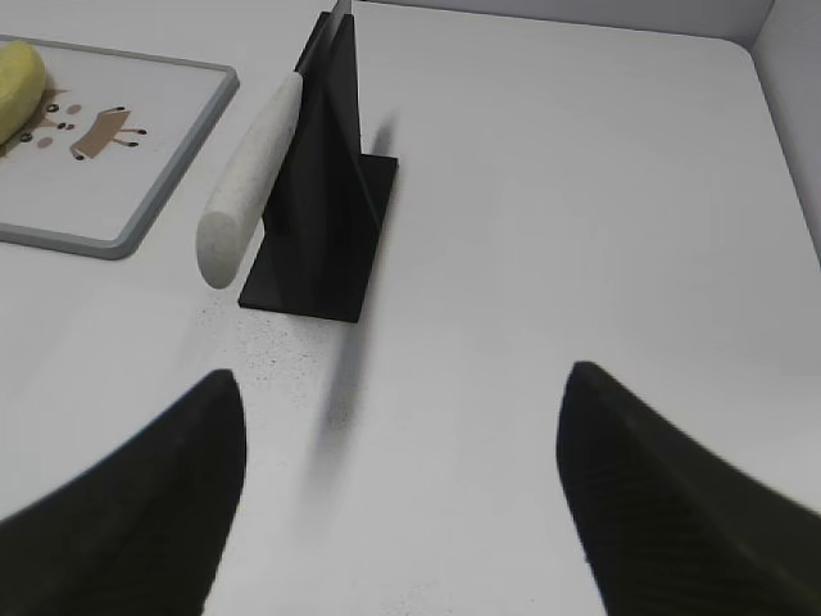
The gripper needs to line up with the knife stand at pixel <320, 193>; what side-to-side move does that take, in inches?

1.8 left

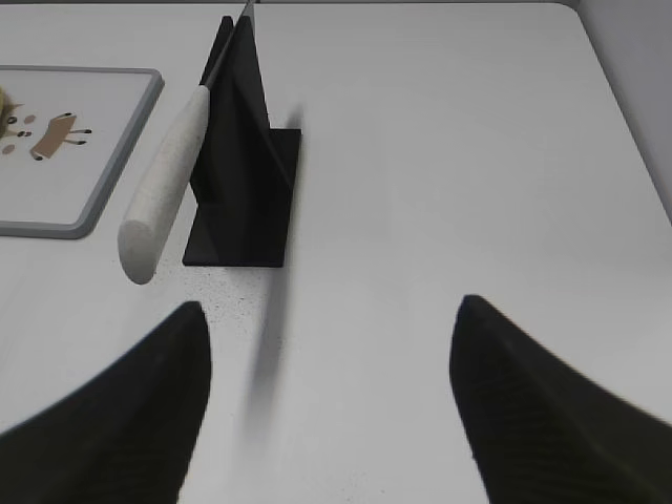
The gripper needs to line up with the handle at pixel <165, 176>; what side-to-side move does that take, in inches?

3.1 left

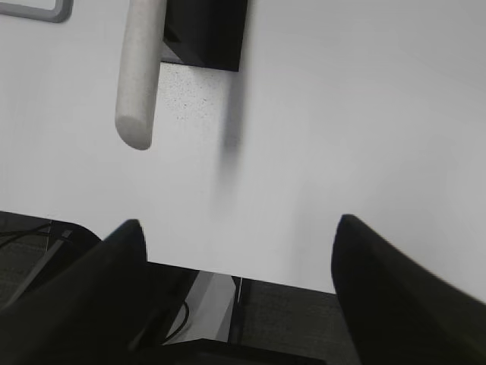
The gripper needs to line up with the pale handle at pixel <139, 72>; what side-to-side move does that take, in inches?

2.0 left

